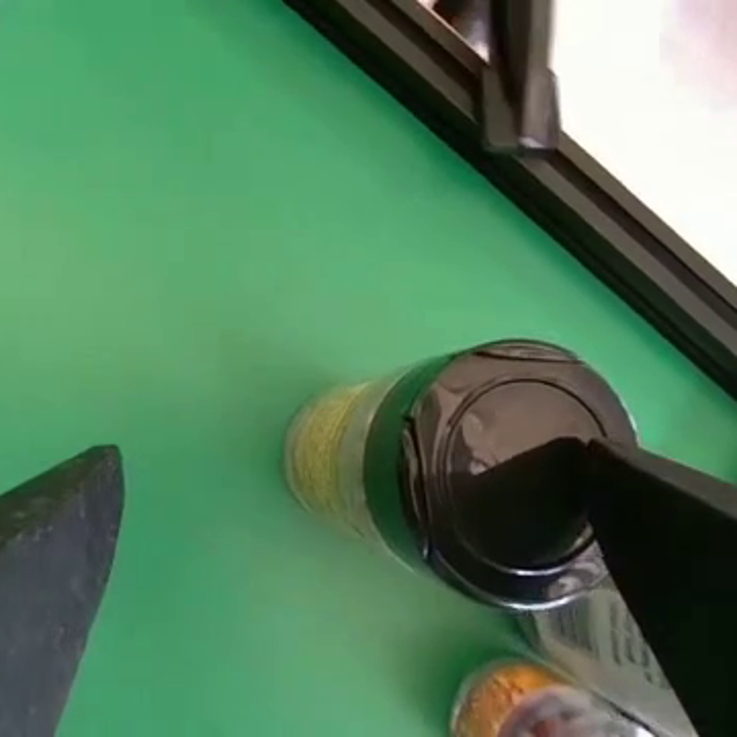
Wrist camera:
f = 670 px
1. What lateral correction lines the TCP up with the dark-lidded spice jar near (408, 441)?
1.1 cm right
2. Find how much the dark-lidded spice jar near (408, 441) is above or below the end effector axis, per the wrist camera.
0.5 cm up
